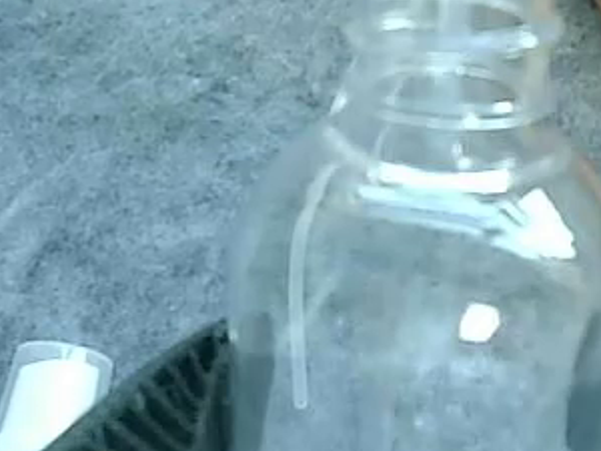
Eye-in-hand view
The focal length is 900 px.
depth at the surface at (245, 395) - 12.1 cm
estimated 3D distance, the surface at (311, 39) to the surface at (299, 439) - 11.3 cm
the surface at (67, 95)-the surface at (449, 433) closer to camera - the surface at (449, 433)
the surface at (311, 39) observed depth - 20.5 cm
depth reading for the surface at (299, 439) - 11.7 cm
